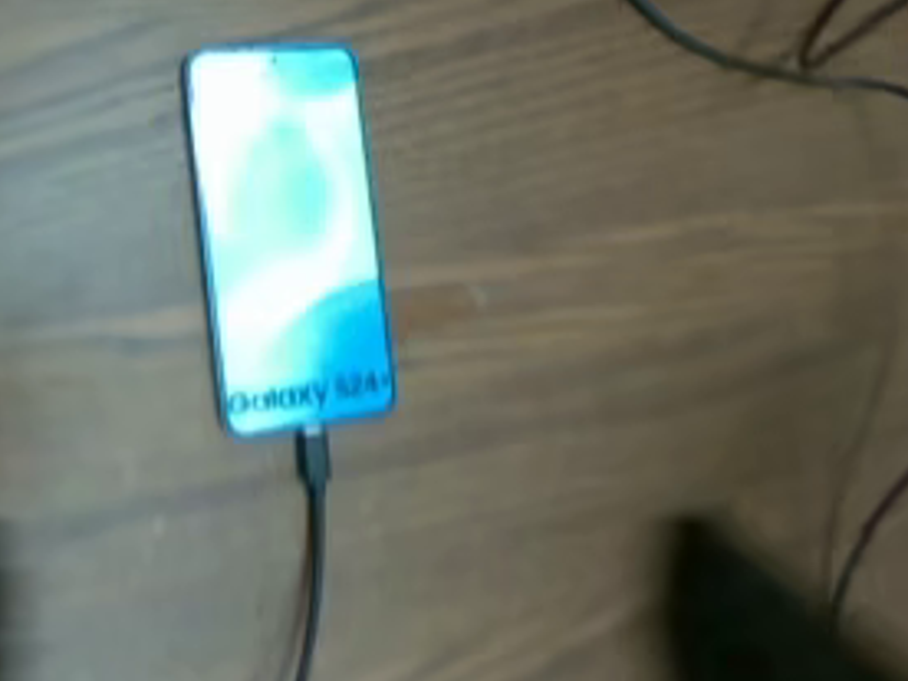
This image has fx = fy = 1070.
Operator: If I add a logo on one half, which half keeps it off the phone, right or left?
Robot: right
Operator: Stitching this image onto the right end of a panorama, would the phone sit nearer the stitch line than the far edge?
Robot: yes
